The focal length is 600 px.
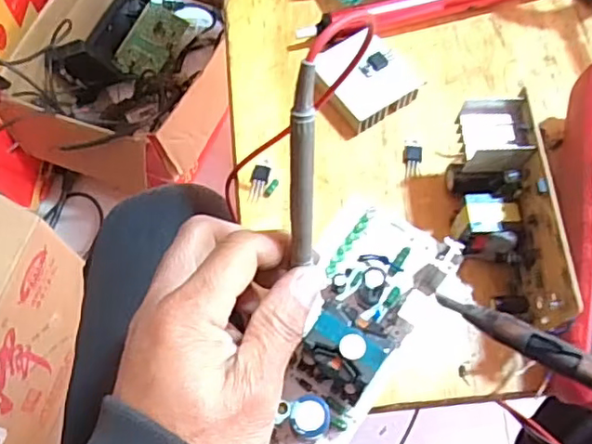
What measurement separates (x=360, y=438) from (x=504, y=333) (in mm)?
648

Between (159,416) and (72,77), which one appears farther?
(72,77)

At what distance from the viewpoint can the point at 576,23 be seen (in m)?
0.40

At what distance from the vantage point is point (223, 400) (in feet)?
0.78

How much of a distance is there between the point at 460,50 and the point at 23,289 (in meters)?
0.51

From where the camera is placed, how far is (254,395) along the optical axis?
244 millimetres

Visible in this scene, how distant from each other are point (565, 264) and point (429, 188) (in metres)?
0.10

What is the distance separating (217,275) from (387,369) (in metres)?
0.11

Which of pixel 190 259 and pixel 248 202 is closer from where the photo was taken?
pixel 190 259

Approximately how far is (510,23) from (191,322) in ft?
0.96

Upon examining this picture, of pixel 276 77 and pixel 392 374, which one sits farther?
pixel 276 77

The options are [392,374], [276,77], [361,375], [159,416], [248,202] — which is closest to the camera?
[159,416]

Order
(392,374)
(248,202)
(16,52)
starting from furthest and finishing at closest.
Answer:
(16,52) → (248,202) → (392,374)

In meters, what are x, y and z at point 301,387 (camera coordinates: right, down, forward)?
(0.003, 0.084, 0.303)

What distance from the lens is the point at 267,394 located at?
0.25 m

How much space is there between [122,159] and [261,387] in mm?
769

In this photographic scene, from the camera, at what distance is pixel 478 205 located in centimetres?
30.7

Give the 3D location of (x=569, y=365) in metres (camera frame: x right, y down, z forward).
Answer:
(0.094, 0.049, 0.206)

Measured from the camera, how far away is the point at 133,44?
0.99 metres

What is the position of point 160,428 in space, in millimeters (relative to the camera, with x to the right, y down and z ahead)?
(-52, 80, 232)

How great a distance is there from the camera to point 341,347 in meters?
0.27

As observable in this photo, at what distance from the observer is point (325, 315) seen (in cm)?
28.0

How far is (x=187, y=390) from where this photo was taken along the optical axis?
23.5cm
